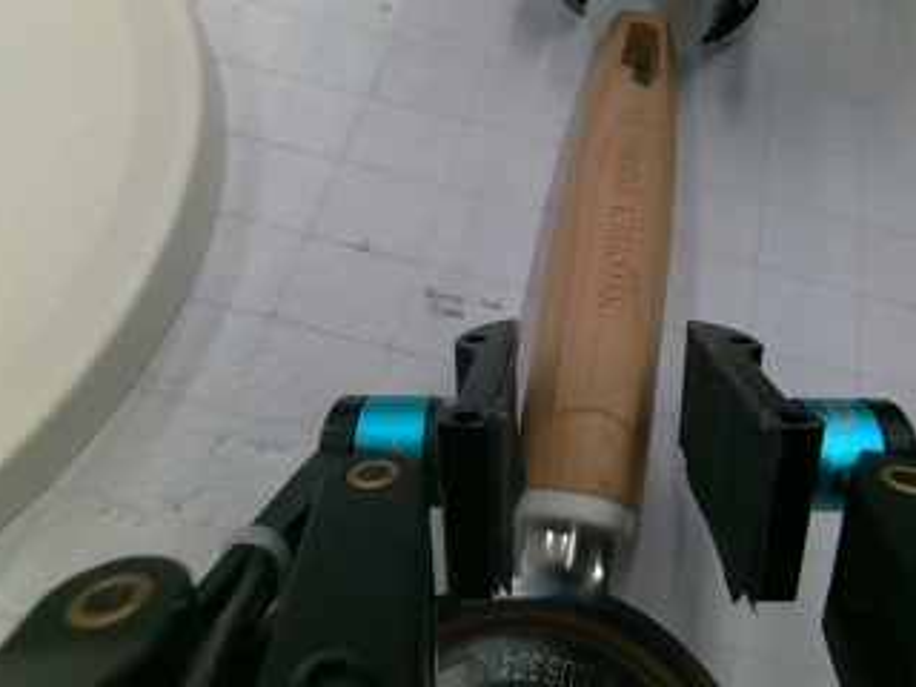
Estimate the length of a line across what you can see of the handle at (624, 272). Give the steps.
Real size ≈ 1.8 cm
Edge pixels: (552, 263), (665, 278)
Apparent size = √((665 - 552)² + (278 - 263)²) = 114 px
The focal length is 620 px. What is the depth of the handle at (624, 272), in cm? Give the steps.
Distance = focal length × real size / apparent size = 620 × 1.8 / 114 = 9.8 cm
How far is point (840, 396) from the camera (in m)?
0.13
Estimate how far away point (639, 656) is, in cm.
7.5
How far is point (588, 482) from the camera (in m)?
0.08
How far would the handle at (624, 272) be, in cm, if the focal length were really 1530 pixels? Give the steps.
Distance = focal length × real size / apparent size = 1530 × 1.8 / 114 = 24.2 cm
